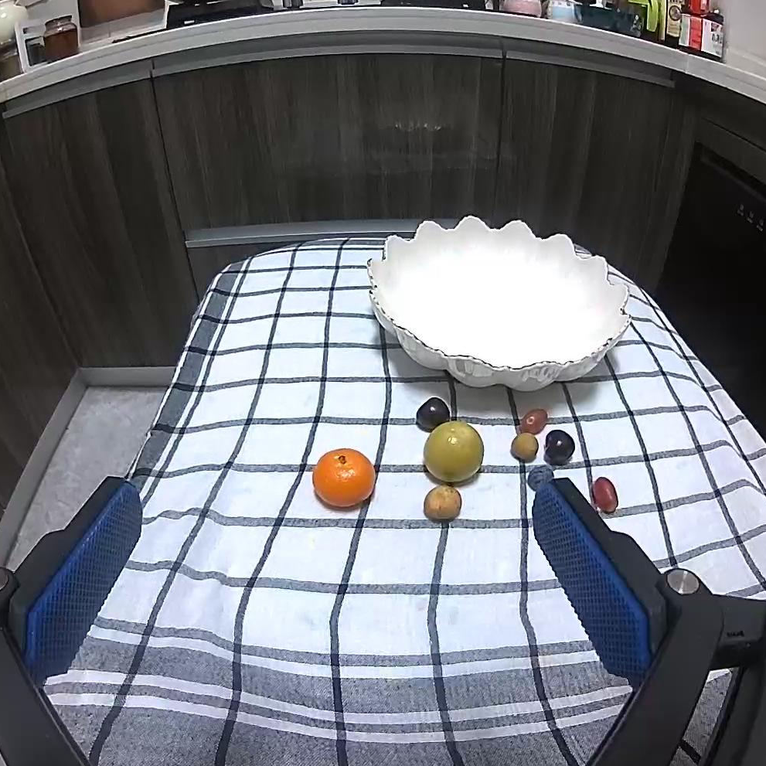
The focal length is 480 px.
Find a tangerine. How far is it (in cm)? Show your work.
Location: (344, 478)
Endpoints: (312, 478), (375, 478)
Apparent span = 375 - 312 = 63 px
Actual span ≈ 4.7 cm
Distance from the camera = focal length × actual span / apparent span = 480 × 4.7 / 63 = 35.8 cm
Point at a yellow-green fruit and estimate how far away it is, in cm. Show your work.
Location: (451, 450)
Endpoints: (454, 421), (454, 482)
Apparent span = 482 - 421 = 61 px
Actual span ≈ 4.8 cm
Distance from the camera = focal length × actual span / apparent span = 480 × 4.8 / 61 = 37.8 cm
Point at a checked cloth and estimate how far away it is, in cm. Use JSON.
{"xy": [280, 656], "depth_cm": 25.6}
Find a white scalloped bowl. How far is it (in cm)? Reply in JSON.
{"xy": [481, 304], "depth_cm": 54.6}
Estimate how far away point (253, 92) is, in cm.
70.1
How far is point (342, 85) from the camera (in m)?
0.694
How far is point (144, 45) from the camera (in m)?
0.618
